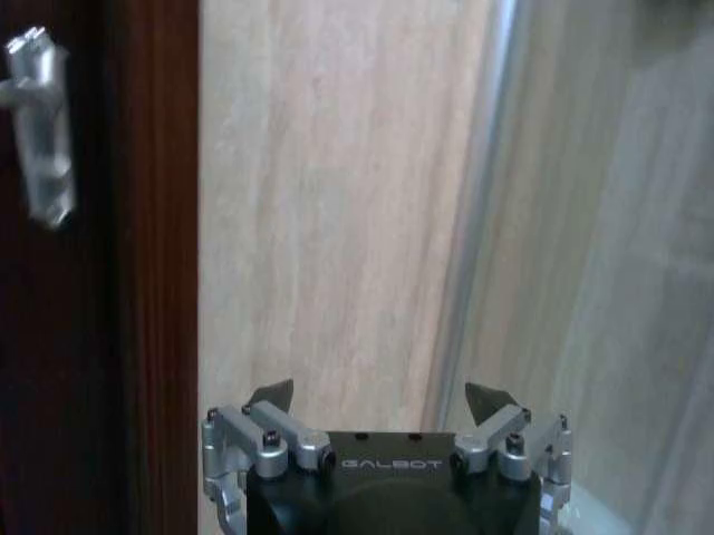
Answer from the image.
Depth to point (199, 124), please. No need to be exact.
377 millimeters
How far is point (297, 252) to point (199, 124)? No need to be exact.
179 millimeters
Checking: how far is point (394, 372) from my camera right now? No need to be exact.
710 millimeters
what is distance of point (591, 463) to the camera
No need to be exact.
581 millimeters
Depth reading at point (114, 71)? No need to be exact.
362 millimeters
